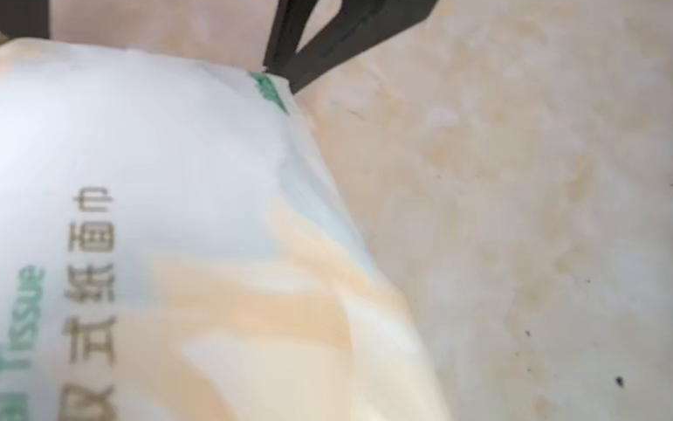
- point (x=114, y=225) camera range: 8.5 cm
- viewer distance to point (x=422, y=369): 8.9 cm
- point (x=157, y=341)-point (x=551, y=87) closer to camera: Point (x=157, y=341)
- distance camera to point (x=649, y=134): 31.3 cm
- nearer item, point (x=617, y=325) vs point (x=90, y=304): Point (x=90, y=304)
